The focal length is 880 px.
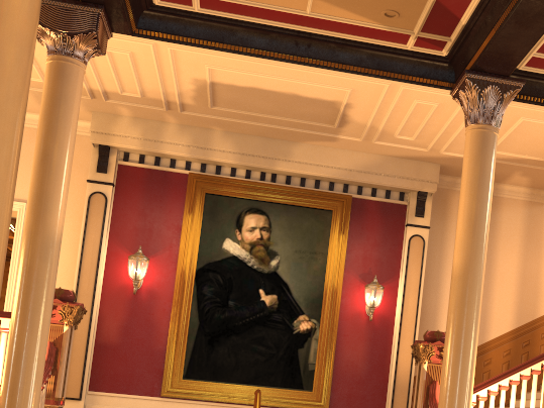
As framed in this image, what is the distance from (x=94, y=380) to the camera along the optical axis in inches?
528

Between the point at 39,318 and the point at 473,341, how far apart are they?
428cm

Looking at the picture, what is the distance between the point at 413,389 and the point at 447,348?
5110 mm

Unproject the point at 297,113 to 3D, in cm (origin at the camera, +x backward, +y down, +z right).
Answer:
(-1273, -123, 35)

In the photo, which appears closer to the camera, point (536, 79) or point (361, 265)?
point (536, 79)

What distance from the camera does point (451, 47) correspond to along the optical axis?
9636mm

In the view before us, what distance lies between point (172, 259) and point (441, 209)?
440 cm

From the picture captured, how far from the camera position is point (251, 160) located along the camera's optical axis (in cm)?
1390

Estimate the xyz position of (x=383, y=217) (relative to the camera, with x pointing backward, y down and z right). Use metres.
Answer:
(-14.19, 0.20, 1.77)

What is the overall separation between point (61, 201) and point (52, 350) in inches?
69.8

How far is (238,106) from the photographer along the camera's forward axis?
1281 cm

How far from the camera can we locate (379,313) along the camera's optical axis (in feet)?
45.4

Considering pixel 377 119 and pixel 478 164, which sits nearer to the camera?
pixel 478 164

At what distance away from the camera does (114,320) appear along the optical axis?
1364 cm

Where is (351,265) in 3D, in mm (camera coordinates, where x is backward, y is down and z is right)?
(-13989, 950, 1259)

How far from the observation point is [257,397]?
33.2ft

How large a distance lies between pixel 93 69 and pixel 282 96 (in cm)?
239

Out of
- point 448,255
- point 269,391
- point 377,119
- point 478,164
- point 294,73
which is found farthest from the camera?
point 448,255

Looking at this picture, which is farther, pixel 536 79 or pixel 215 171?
pixel 215 171

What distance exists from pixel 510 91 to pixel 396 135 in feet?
11.9

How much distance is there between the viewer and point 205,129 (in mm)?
13956

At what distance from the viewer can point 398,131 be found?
503 inches

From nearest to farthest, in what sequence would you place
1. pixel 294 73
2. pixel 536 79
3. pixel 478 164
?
pixel 478 164
pixel 536 79
pixel 294 73
